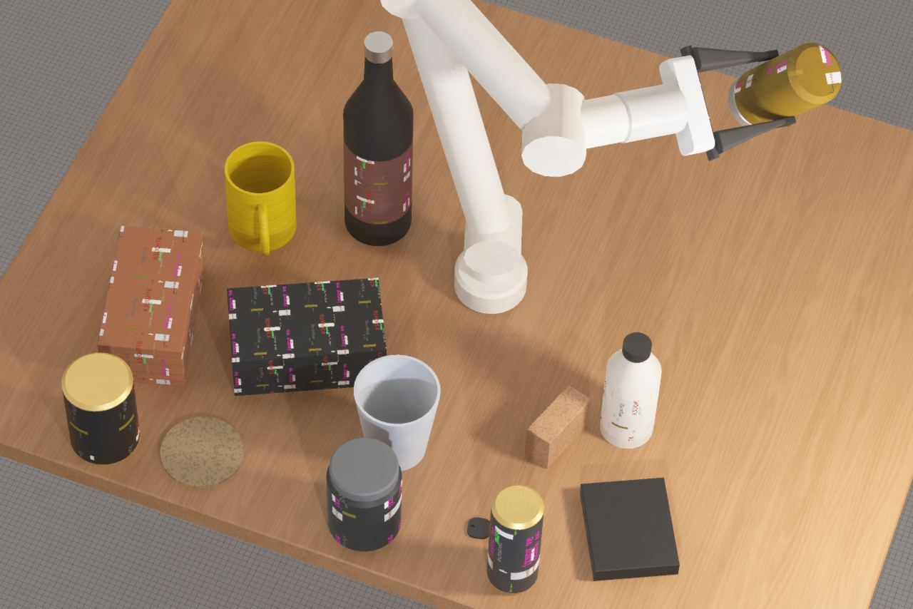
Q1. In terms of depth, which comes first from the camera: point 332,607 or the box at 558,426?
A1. The box at 558,426.

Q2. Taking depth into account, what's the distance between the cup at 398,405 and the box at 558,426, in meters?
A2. 0.17 m.

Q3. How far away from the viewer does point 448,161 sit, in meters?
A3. 2.89 m.

